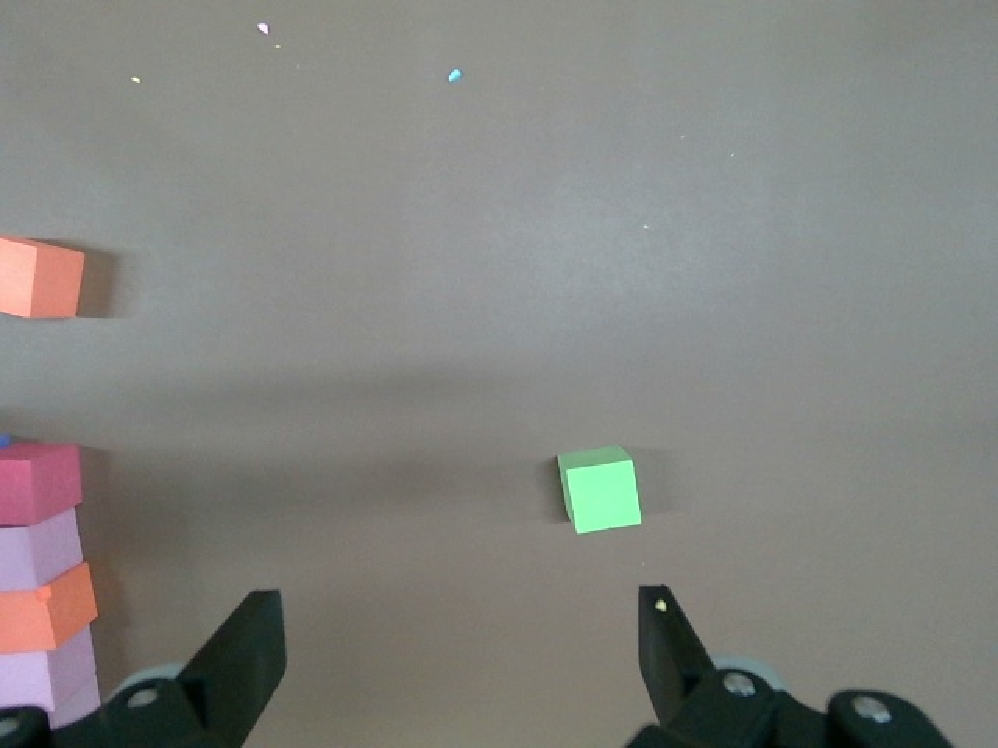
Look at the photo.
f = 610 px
Seen by the camera, which item is not farther left, the green cube located at 598,476 or the orange block located at 39,619? Return JSON.

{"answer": "the green cube"}

Which vertical edge of the frame is not the closest one to the pink block located at 39,552, left or right? Return JSON.

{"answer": "right"}

If the image were mirrored left-to-right, which side would the pink block located at 39,552 be on relative to the green cube located at 598,476, right or left? Return JSON.

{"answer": "right"}

